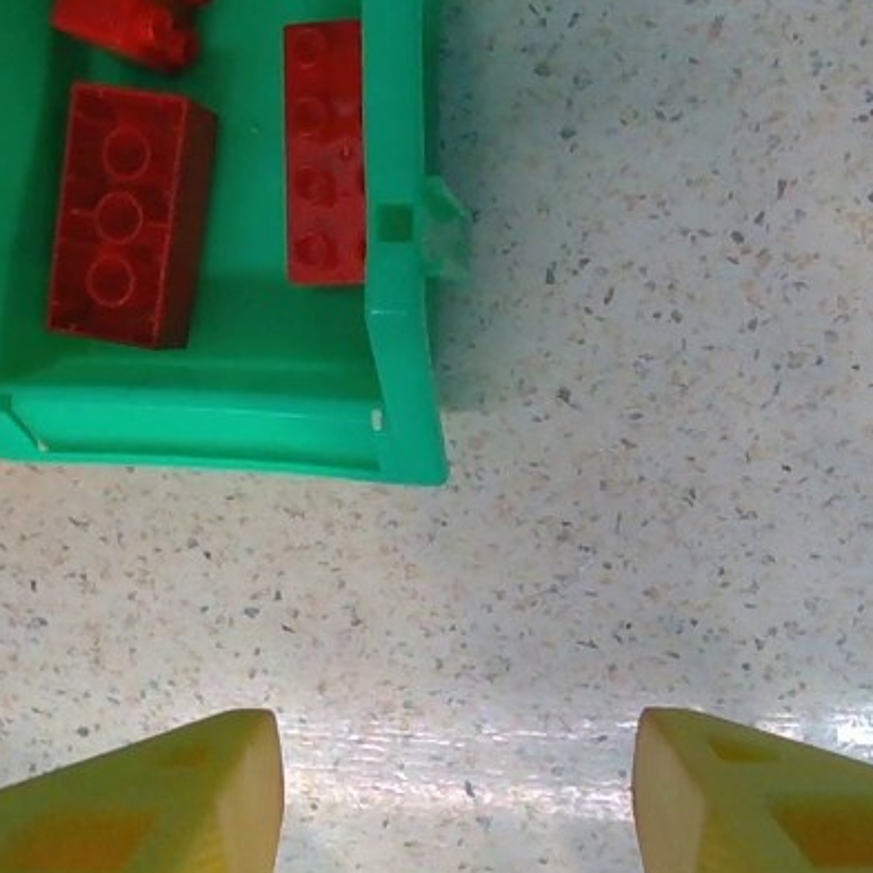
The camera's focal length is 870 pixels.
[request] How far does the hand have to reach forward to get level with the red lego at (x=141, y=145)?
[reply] Around 16.1 centimetres.
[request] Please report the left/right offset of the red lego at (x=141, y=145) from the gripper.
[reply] Left: 7.9 centimetres.
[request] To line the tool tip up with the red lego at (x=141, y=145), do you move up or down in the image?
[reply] Up.
